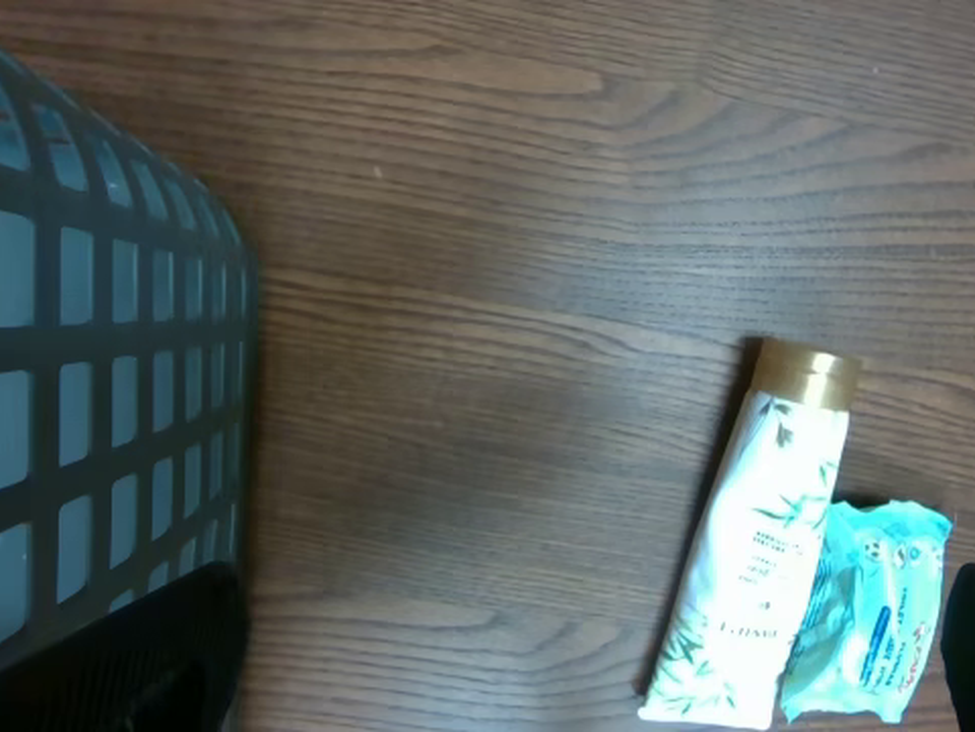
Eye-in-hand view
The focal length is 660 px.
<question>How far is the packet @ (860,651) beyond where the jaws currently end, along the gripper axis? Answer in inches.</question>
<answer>6.4 inches</answer>
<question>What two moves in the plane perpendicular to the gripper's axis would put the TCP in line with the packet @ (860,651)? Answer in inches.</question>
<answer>5.4 inches right and 7.9 inches down</answer>
